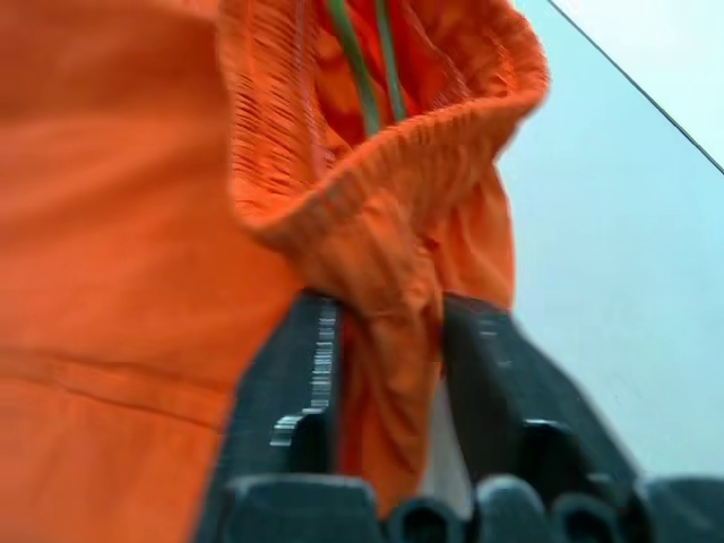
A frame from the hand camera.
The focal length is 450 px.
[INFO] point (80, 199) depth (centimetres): 12.5
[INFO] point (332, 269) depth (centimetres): 7.6
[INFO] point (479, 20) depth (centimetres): 10.6
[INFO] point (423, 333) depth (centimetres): 8.5
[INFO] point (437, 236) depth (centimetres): 10.0
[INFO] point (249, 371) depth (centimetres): 6.4
